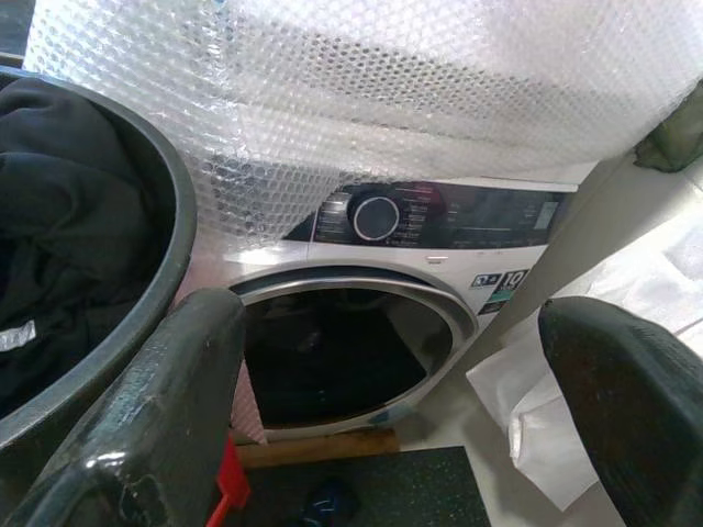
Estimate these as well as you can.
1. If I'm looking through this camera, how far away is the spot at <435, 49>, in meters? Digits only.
0.317
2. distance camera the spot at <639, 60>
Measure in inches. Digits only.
14.4
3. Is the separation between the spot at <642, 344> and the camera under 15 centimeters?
yes
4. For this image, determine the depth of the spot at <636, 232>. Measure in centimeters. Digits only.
56.8
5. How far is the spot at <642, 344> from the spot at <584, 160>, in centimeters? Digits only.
47.9
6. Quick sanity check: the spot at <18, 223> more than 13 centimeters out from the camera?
yes
